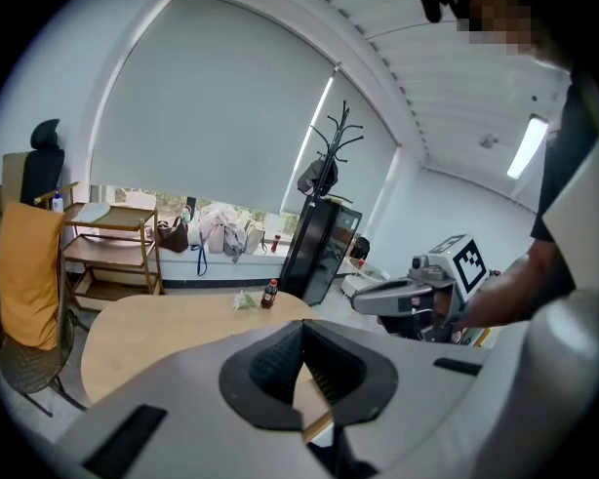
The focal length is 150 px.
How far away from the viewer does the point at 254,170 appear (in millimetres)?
1205

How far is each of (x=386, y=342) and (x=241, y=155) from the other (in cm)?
138.8

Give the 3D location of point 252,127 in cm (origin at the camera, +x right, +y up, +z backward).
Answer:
(-39.0, 93.9, -103.4)

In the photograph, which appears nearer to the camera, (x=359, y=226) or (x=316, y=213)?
(x=316, y=213)

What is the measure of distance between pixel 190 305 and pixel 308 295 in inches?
40.59

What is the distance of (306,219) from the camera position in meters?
1.10

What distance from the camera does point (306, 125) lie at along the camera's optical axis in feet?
4.10

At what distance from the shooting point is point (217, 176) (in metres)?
1.06

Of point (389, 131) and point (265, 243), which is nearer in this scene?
point (265, 243)

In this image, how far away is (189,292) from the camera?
42.07 inches

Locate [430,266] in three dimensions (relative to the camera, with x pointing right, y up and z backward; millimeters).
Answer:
(194, -39, -173)

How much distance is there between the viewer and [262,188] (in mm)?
1317

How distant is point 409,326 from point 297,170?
1.52m

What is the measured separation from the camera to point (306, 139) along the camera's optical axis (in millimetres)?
1324

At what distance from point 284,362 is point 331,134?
6.019 feet

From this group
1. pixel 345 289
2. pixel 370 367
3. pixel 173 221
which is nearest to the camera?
pixel 370 367

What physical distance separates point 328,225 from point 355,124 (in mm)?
1423

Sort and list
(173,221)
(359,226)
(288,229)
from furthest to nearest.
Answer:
(359,226), (288,229), (173,221)

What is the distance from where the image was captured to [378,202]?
2430 mm

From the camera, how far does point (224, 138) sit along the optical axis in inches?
38.14

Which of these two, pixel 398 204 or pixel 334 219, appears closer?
pixel 334 219

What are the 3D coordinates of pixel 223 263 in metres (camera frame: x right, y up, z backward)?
(-0.657, -0.210, -1.187)

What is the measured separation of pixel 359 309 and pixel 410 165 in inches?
128.33
